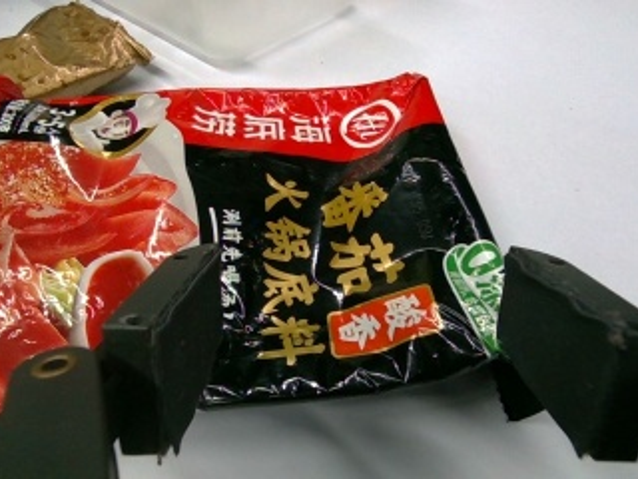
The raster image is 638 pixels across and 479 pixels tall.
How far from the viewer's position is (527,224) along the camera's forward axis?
18.4cm

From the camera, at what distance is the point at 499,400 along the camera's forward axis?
13.9 centimetres

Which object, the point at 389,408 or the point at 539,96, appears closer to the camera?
the point at 389,408

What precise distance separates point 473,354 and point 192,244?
0.296 ft

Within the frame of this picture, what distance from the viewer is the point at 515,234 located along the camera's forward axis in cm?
18.1

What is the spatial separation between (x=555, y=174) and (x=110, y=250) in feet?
0.629

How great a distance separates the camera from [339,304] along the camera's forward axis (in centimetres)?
13.5

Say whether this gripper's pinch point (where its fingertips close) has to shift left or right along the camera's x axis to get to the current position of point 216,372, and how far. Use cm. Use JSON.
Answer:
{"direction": "left", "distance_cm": 3.7}

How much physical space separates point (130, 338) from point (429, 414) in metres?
0.105

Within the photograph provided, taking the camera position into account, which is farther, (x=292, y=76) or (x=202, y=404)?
(x=292, y=76)

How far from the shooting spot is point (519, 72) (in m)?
0.257

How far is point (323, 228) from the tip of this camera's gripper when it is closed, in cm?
4.6

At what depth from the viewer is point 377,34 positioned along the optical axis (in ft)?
0.940

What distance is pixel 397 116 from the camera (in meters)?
0.184

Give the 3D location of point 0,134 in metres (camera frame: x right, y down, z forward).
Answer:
(-0.122, -0.040, 0.165)

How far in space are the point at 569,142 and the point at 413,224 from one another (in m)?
0.125

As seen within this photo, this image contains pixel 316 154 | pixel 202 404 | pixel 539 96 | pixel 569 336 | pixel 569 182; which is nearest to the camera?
pixel 569 336

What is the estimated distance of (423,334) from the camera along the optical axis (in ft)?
0.389

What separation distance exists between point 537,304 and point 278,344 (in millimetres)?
71

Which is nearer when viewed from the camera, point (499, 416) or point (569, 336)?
point (569, 336)

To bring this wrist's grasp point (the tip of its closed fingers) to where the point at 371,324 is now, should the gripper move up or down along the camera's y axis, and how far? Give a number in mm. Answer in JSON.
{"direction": "down", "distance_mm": 18}

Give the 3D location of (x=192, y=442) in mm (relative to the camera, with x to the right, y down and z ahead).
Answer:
(-39, 63, 134)

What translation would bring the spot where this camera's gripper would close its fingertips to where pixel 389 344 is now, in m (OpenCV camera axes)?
(0.011, 0.023, 0.008)

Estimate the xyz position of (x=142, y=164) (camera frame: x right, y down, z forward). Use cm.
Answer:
(-6.5, -2.8, 16.0)

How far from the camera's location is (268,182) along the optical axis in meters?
0.164

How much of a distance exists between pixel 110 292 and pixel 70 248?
0.022 m

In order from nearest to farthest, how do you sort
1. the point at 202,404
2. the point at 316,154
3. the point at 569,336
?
the point at 569,336 → the point at 202,404 → the point at 316,154
